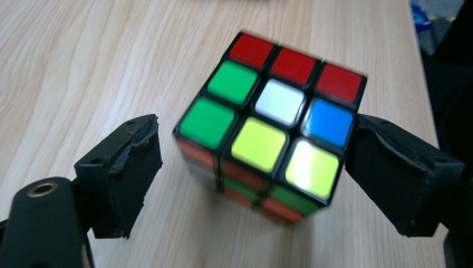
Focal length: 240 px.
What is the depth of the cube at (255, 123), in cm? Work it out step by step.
Physical span: about 5.2 cm
Edges: (193, 101), (343, 156)
Apparent span = sqrt((343 - 193)^2 + (156 - 101)^2) = 160 px
Depth = focal length * physical span / apparent span = 240 * 5.2 / 160 = 7.8 cm
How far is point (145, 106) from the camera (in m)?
0.150
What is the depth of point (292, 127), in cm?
7.8
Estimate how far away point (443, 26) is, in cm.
121.8
